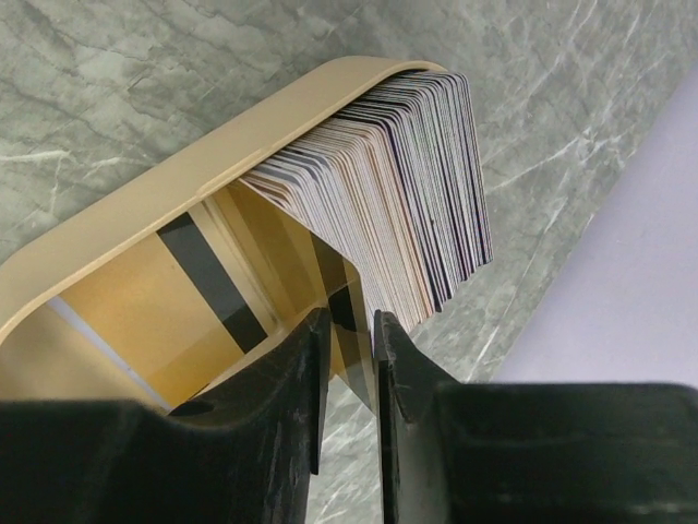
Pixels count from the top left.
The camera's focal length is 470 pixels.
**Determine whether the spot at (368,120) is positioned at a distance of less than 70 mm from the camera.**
nope

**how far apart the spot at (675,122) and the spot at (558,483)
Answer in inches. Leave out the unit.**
20.3

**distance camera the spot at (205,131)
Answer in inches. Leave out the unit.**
6.7

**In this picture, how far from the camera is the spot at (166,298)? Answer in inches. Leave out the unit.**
7.2

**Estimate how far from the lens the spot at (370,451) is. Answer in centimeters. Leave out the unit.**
31.7

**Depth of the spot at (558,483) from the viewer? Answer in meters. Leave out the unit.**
0.030

